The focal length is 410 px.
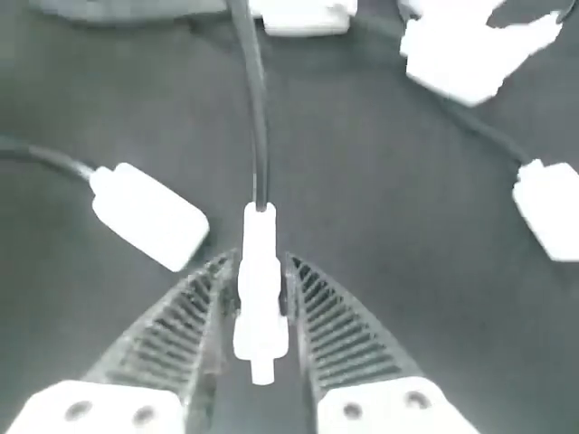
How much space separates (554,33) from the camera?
9.96 inches

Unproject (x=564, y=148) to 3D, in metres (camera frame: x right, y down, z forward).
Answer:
(0.172, -0.038, 0.252)

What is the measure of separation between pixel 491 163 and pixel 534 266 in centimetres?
6.6

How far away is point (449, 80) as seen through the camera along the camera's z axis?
232 millimetres

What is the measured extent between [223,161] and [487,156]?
156 mm

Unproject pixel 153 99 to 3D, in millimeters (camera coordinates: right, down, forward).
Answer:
(-72, -61, 225)

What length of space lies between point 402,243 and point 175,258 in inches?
4.95

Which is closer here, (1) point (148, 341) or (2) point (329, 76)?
(1) point (148, 341)

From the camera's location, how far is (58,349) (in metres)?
0.211

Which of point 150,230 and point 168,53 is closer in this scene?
point 150,230

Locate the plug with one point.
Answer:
(261, 289)

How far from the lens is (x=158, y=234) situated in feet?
0.663

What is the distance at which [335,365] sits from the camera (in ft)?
0.282

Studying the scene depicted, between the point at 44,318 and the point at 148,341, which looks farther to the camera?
the point at 44,318

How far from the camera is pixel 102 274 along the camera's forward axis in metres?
0.216

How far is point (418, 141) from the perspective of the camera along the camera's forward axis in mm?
242

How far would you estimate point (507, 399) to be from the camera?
0.237m

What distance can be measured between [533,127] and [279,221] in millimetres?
166
